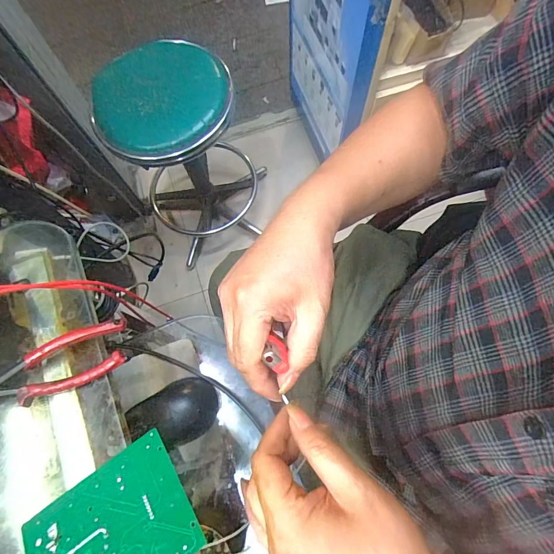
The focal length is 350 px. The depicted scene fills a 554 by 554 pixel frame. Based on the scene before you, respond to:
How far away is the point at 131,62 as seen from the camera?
2.745 feet

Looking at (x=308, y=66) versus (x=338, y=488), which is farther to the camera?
(x=308, y=66)

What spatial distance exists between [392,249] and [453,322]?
0.235 meters

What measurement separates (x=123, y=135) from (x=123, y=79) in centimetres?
16.1

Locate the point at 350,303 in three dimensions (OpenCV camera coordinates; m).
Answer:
(0.106, 0.038, 0.505)

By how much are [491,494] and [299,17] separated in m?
1.244

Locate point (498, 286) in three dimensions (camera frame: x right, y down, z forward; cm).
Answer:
(17.3, 0.8, 27.5)

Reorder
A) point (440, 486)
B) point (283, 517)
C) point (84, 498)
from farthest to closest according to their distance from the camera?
1. point (440, 486)
2. point (84, 498)
3. point (283, 517)

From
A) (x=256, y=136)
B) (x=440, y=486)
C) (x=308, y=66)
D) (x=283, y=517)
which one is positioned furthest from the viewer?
(x=256, y=136)

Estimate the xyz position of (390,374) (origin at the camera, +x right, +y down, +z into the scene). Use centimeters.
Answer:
(11.5, 9.8, 35.6)

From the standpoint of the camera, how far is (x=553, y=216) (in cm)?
23.9

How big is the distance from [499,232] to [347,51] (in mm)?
731

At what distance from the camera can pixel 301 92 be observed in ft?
4.479

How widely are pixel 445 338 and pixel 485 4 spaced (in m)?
0.916

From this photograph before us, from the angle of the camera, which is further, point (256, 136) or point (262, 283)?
point (256, 136)

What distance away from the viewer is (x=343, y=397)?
45.8cm

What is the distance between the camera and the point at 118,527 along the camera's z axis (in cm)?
25.1

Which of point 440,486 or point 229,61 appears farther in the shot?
point 229,61

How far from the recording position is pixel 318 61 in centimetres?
103.1

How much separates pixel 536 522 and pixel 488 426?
0.248 ft

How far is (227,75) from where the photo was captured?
83.5cm

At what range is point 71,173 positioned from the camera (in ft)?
3.415

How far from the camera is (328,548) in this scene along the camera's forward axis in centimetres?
19.4
